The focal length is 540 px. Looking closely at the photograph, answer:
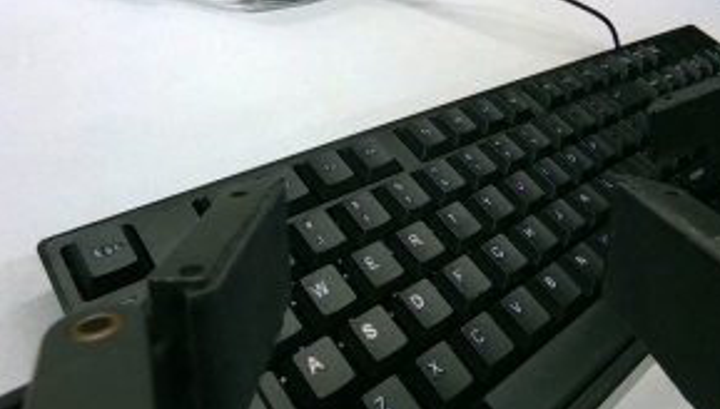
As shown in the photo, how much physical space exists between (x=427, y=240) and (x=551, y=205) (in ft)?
0.194

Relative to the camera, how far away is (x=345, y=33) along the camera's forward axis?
0.299 metres

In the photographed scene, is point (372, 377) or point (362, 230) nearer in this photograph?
point (372, 377)

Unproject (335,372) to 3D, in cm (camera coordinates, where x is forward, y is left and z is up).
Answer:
(14.6, 0.6, -4.4)

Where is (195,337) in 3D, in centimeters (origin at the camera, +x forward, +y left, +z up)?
(6.9, 2.0, -1.6)

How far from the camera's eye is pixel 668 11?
432 mm

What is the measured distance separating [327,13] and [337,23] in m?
0.011

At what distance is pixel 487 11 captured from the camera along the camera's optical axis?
35.6 cm

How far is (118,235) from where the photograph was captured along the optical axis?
159mm

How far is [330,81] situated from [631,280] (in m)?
0.200

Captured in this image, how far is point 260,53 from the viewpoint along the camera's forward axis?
27.0cm

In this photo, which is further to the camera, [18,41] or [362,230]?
[18,41]

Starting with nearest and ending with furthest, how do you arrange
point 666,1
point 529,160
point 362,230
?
1. point 362,230
2. point 529,160
3. point 666,1

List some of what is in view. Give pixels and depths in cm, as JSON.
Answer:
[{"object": "keys", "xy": [467, 273], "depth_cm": 17.7}]

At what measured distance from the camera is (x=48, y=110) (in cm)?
21.5

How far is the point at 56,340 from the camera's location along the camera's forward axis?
67mm

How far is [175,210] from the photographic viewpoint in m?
0.171

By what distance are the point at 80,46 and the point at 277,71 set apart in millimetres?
85
